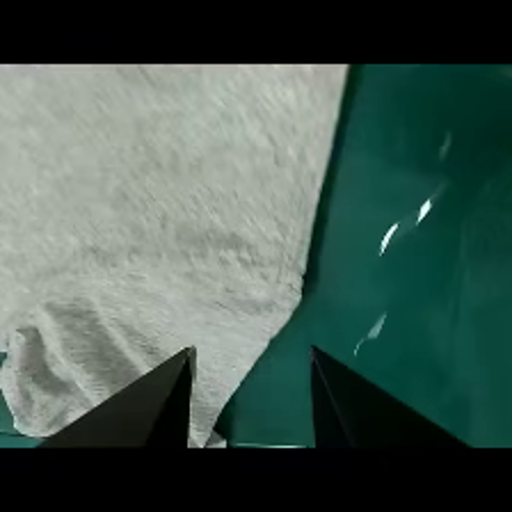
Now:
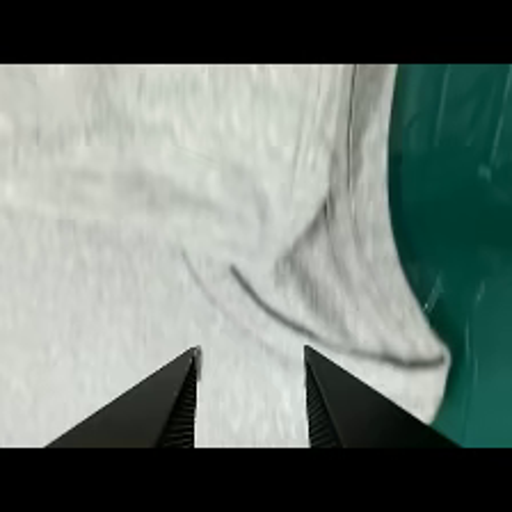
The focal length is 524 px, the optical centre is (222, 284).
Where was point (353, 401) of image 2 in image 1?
on the gripper
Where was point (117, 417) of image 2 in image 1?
on the gripper
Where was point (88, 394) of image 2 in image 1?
out of view
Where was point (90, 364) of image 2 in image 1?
out of view
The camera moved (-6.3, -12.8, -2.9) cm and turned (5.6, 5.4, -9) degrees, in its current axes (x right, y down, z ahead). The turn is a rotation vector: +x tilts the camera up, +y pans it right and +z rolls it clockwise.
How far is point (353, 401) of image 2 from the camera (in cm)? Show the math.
In image 1: it moves with the camera, so can't triangulate
Depth ~ 13.0 cm
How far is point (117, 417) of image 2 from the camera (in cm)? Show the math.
In image 1: it moves with the camera, so can't triangulate
Depth ~ 11.5 cm
